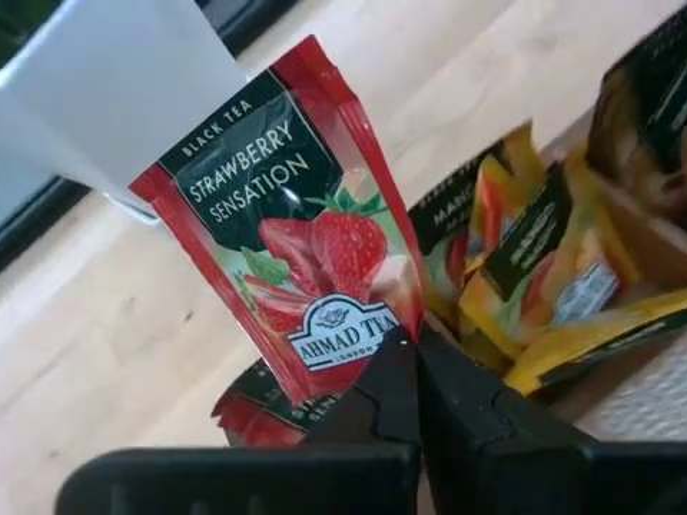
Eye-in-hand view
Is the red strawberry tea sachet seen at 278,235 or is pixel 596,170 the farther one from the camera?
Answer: pixel 596,170
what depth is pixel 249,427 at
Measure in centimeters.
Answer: 14.6 centimeters
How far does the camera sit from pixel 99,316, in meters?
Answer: 0.311 meters
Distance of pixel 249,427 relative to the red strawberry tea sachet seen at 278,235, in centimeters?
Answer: 7.1 centimeters
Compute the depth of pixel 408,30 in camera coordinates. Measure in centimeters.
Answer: 31.0 centimeters
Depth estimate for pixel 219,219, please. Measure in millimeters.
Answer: 111 millimeters
